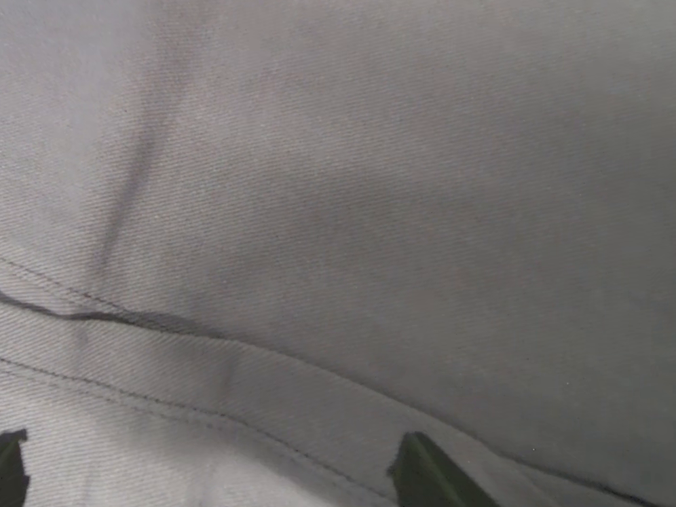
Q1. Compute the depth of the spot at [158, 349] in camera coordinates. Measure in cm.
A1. Depth: 14.7 cm.

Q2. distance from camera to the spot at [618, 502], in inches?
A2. About 6.7 in from the camera.

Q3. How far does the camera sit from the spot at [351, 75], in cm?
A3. Looks like 16.0 cm.

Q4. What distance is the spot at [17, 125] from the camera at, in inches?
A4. Estimated at 5.4 in.

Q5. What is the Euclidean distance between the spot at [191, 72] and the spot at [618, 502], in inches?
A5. It comes to 7.1 in.

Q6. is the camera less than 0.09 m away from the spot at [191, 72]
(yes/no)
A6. No

